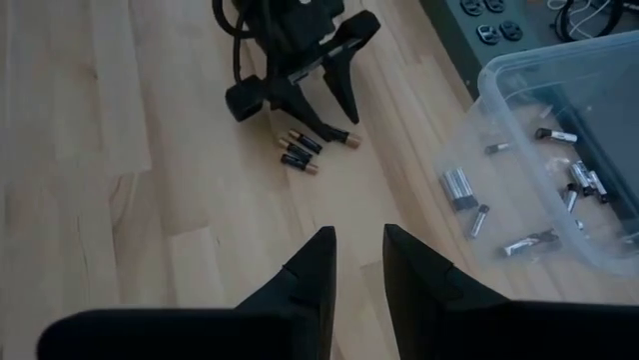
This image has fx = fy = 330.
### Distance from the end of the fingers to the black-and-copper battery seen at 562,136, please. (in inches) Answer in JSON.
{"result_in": 17.6}

